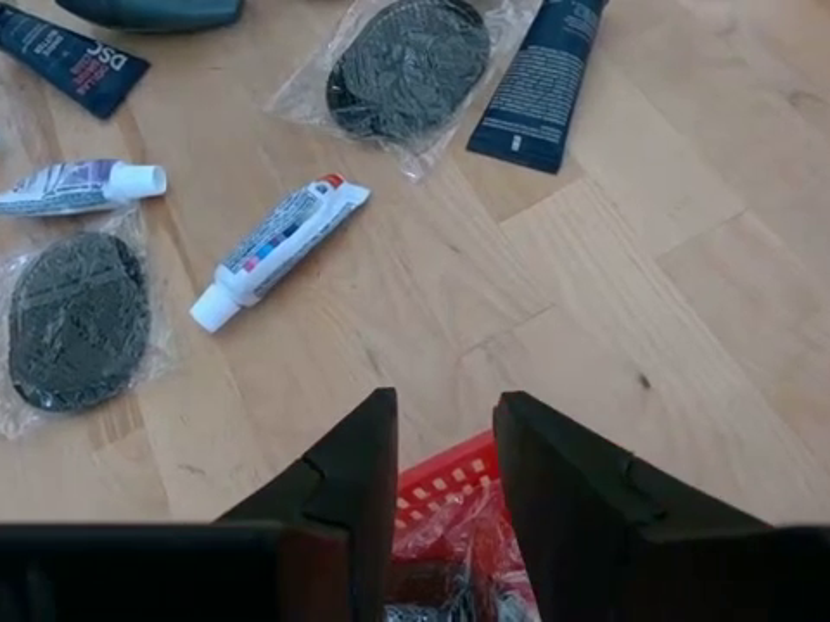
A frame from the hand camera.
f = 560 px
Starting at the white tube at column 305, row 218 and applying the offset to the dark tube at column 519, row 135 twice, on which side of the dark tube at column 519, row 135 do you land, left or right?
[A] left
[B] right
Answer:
B
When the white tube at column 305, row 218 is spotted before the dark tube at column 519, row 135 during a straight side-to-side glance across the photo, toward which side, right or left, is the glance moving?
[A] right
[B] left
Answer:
A
